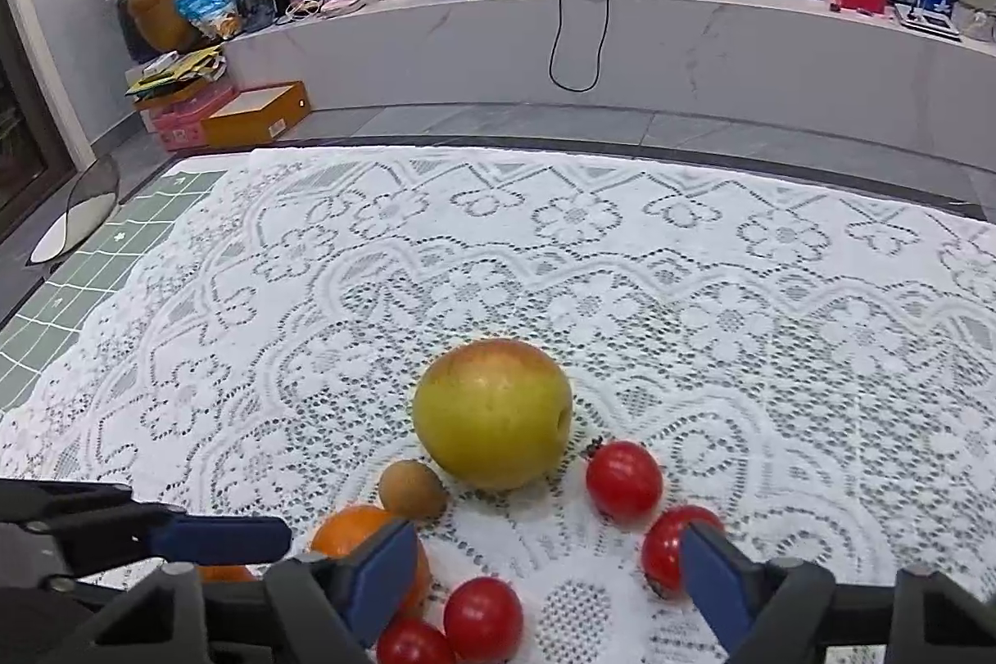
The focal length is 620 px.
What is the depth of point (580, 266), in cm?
36.9
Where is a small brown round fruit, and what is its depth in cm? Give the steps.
Pixel: (411, 490)
Edge pixels: (378, 490), (445, 490)
Span in the image = 445 - 378 = 67 px
Real span ~ 2.9 cm
Depth = focal length * real span / span in the image = 620 * 2.9 / 67 = 26.8 cm
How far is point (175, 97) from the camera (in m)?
1.602
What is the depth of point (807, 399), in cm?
28.4
